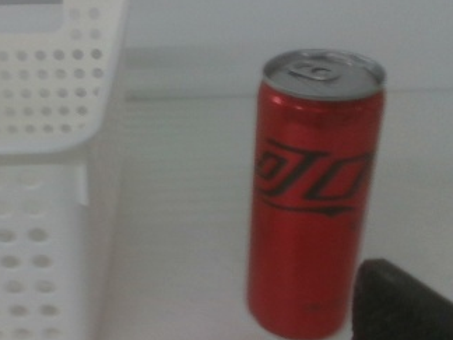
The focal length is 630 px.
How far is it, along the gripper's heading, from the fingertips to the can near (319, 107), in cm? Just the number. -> 15.2
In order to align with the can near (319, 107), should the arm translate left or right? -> right
